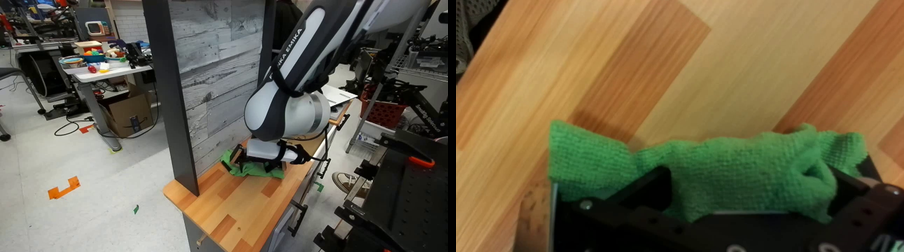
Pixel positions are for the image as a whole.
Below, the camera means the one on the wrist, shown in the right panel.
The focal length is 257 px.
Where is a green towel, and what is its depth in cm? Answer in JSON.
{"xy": [725, 171], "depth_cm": 11.6}
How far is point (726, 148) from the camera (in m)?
0.121
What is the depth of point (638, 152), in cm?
13.3
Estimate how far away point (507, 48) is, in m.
0.115
